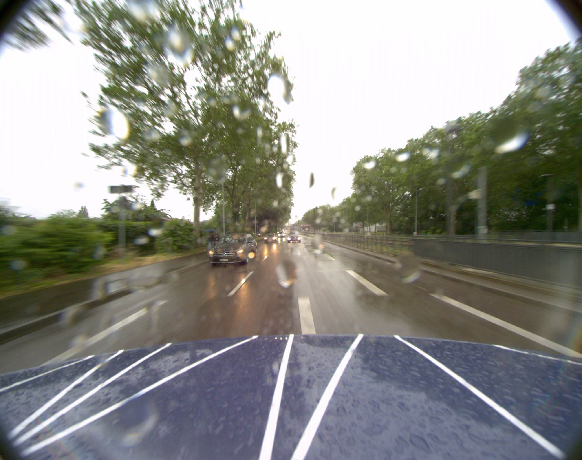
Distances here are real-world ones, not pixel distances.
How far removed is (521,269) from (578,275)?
0.92 meters

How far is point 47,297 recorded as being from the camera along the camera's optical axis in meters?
5.38

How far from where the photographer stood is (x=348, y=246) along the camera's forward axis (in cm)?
1695

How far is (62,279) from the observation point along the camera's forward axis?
6423 millimetres

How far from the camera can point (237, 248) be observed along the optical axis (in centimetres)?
981

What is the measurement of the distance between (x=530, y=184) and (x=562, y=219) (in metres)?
6.48

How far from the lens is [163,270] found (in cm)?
877

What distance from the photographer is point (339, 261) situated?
10.4 metres

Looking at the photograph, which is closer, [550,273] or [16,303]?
[550,273]

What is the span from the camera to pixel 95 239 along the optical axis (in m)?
7.05

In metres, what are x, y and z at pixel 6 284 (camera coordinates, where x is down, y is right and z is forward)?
(1.32, -7.20, 5.14)

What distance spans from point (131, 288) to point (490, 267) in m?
9.96

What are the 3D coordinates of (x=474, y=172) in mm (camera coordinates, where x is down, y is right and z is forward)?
(-7255, 22290, 24985)

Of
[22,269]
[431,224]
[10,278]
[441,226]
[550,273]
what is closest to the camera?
[550,273]

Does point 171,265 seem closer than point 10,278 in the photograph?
No

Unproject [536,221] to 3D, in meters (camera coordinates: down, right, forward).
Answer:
(-1.63, 36.22, 30.25)

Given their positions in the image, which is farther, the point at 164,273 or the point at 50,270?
the point at 164,273

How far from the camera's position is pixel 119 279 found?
7127mm

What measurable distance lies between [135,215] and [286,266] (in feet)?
106

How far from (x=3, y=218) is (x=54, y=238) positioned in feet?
17.6

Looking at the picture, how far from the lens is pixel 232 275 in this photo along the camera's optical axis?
317 inches

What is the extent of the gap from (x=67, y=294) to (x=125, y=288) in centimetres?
123

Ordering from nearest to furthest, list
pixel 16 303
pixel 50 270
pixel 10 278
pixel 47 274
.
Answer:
pixel 16 303 < pixel 10 278 < pixel 50 270 < pixel 47 274
